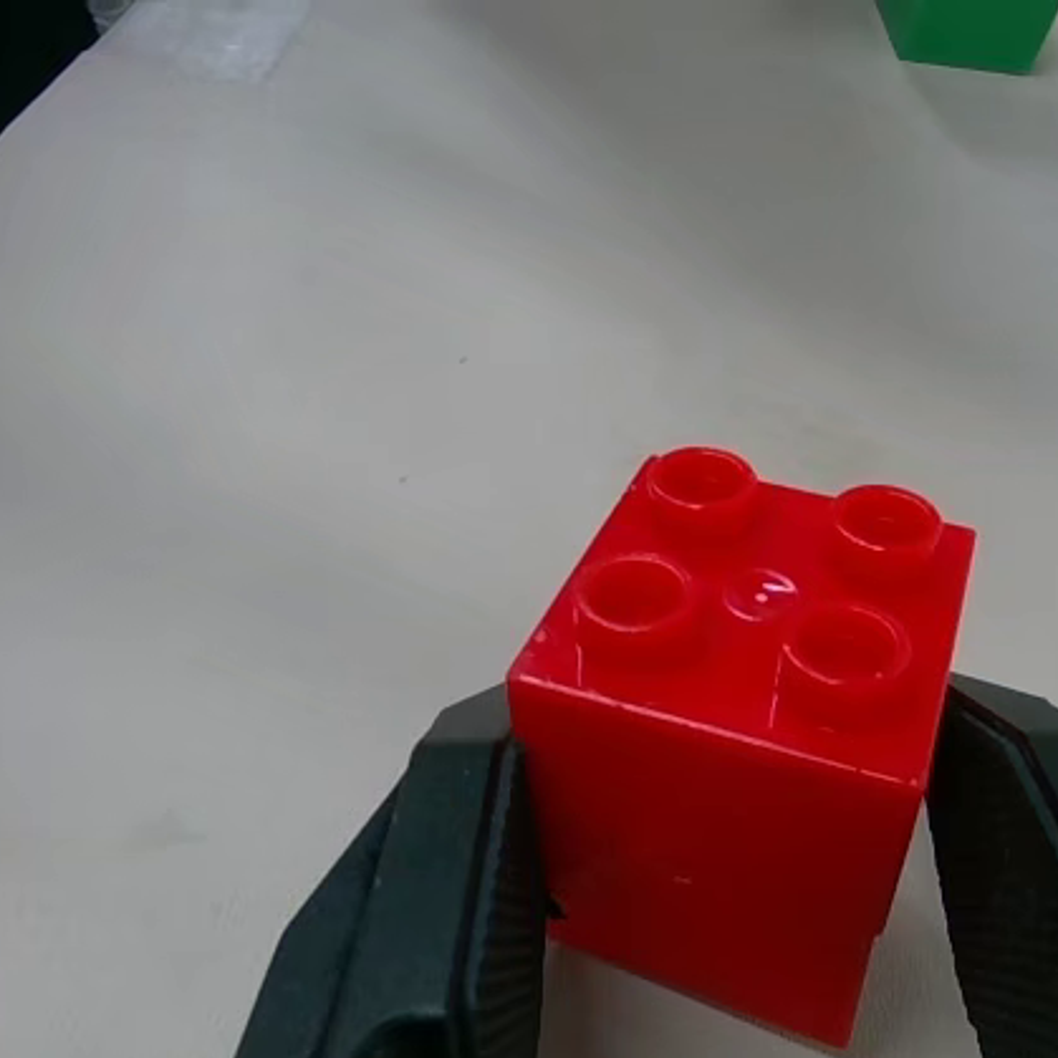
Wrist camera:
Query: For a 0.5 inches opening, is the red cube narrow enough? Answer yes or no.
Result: no
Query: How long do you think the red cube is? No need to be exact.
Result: 2 inches
